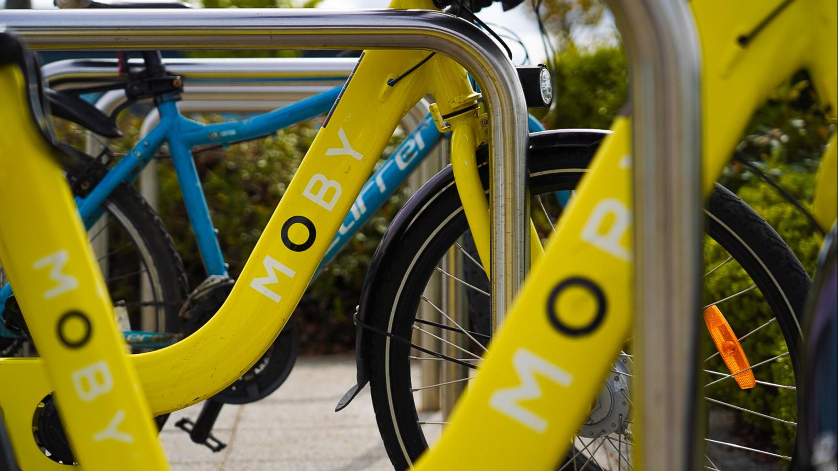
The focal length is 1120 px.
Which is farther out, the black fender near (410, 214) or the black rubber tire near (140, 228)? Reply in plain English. The more distant is the black rubber tire.
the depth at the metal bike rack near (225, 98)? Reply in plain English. It's roughly 2.24 m from the lens.
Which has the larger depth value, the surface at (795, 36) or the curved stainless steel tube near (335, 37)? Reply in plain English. The curved stainless steel tube near (335, 37) is farther.
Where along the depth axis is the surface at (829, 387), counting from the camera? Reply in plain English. The surface at (829, 387) sits about 1.14 m away.
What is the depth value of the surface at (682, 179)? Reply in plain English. 1.10 m.
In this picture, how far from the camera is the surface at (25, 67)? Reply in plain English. 1.27 m.
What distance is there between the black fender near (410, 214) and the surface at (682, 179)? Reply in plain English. Approximately 0.55 m.
